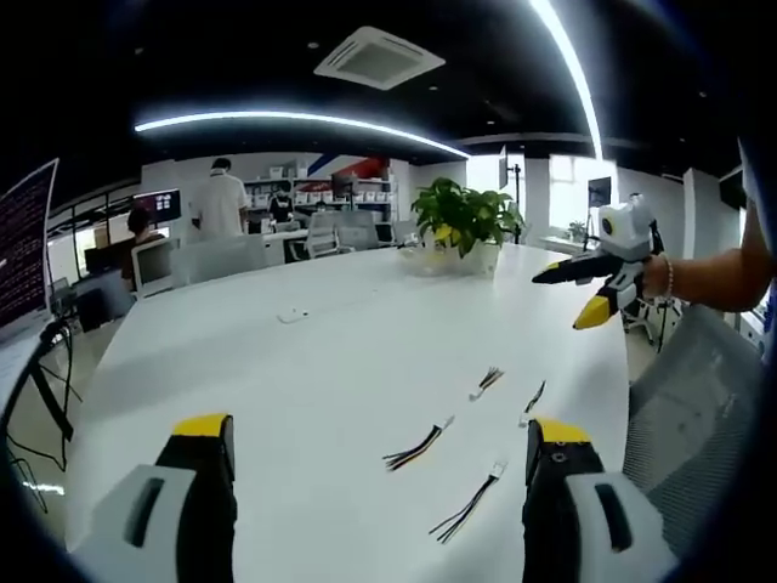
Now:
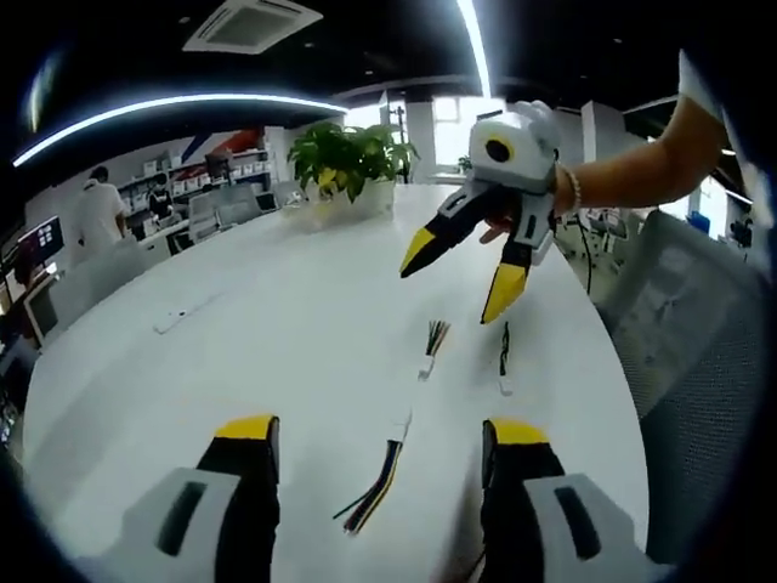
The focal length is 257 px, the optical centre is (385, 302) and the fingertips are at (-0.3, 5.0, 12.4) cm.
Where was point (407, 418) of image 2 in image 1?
[450, 417]
